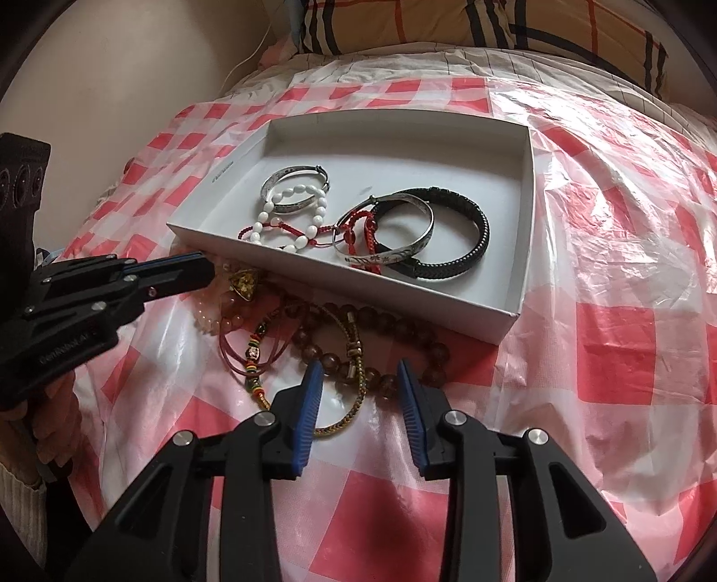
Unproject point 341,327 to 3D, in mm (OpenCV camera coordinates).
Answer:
(-10, 14, 145)

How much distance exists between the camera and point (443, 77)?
36.2 centimetres

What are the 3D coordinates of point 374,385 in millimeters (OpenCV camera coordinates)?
(7, 42, 132)

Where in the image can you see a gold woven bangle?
(357, 399)

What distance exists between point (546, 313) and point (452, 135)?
18.2cm

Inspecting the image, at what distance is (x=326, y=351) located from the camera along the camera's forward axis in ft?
0.481

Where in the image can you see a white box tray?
[522,216]

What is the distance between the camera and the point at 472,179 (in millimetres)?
191

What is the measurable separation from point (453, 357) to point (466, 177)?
0.481 feet

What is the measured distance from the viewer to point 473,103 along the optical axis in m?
0.280

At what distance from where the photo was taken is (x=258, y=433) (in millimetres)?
68

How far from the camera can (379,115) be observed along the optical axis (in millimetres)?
225

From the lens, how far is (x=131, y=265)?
111 millimetres

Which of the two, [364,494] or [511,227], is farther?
[511,227]

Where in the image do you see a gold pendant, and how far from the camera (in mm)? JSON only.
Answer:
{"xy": [244, 282], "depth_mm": 173}

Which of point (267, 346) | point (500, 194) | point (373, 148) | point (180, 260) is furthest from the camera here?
point (373, 148)

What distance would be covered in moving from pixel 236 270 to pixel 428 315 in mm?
146

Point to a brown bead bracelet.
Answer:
(389, 323)

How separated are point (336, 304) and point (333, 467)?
89mm

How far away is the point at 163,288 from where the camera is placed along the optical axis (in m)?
0.112

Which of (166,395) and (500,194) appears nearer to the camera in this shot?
(166,395)

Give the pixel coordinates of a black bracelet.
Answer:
(481, 245)
